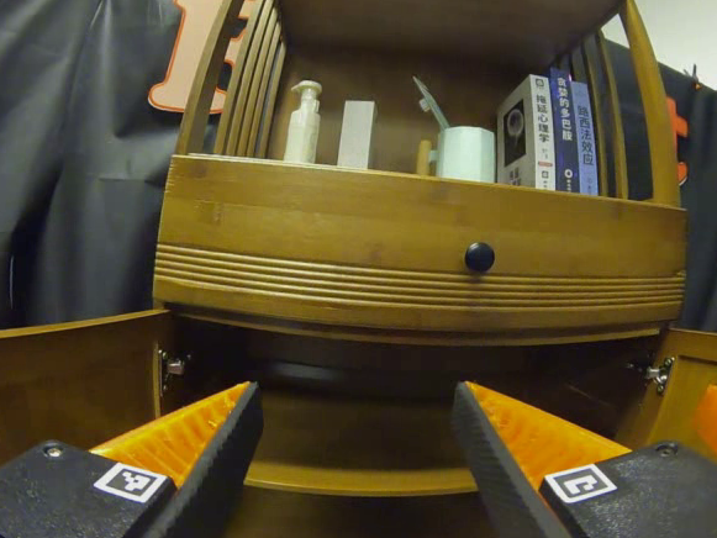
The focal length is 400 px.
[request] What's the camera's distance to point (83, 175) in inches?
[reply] 24 inches
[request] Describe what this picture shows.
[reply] A two-fingered gripper with orange pads faces a wooden cabinet with open lower doors, a drawer, and a shelf above holding a bottle, a box, a cup and some books.
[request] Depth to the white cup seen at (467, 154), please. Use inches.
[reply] 19 inches
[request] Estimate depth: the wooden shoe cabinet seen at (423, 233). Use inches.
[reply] 13 inches
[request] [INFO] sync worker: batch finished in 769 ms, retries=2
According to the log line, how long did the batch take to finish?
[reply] 769 ms
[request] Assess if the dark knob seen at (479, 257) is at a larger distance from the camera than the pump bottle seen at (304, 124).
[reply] Nope
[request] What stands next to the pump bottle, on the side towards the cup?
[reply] A plain, pale upright box stands next to the pump bottle.
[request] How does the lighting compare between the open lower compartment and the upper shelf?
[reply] The lower compartment is dim and shadowy, while the upper shelf is more brightly lit.
